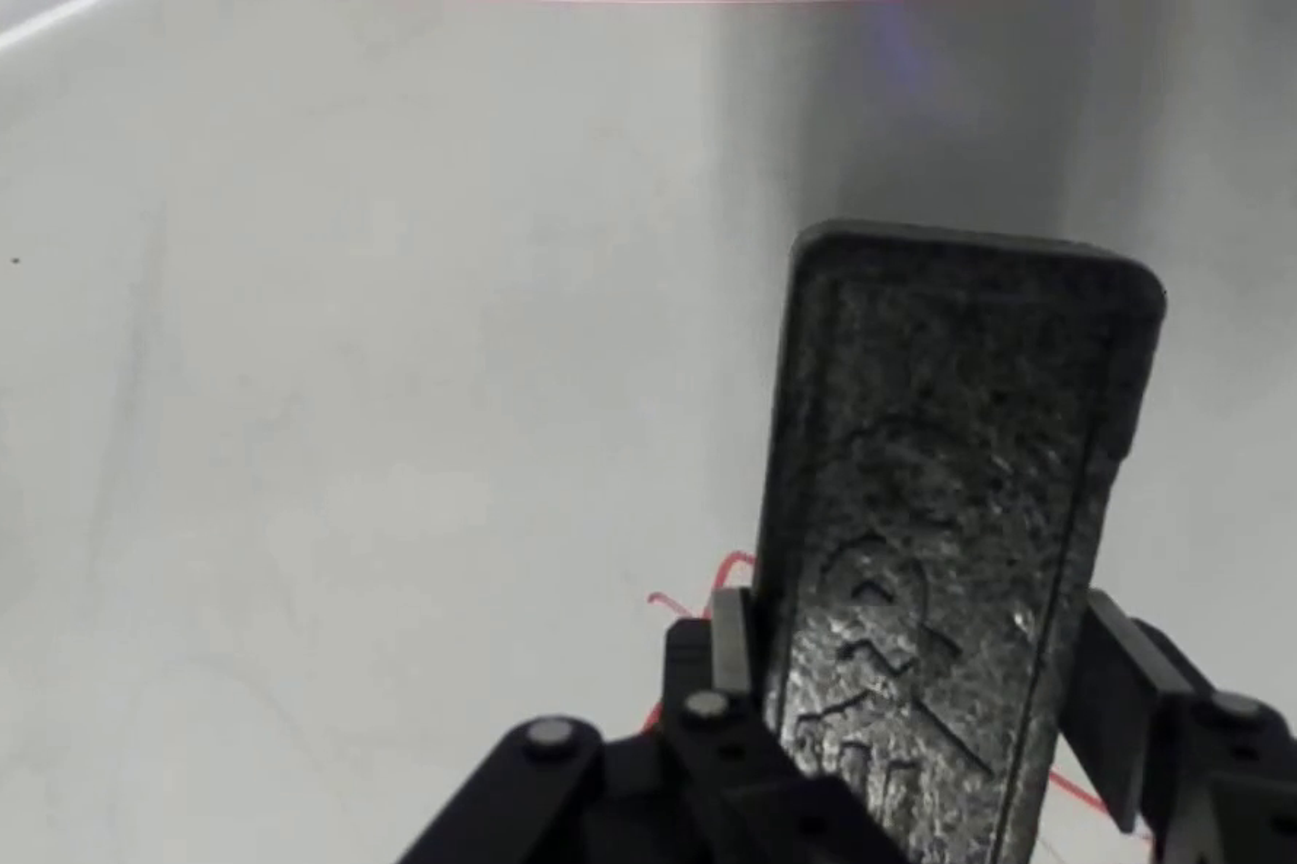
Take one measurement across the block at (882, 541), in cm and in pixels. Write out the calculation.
True size: about 5.0 cm
Edges: (761, 527), (1092, 567)
Size in pixels = sqrt((1092 - 761)^2 + (567 - 527)^2) = 333 px
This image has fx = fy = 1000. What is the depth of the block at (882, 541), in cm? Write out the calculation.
Distance from the camera = focal length * true size / size in pixels = 1000 * 5.0 / 333 = 15.0 cm
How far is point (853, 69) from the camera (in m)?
0.212
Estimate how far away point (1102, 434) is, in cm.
14.6
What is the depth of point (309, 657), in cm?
25.7
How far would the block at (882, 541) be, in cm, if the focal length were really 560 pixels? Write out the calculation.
Distance from the camera = focal length * true size / size in pixels = 560 * 5.0 / 333 = 8.4 cm
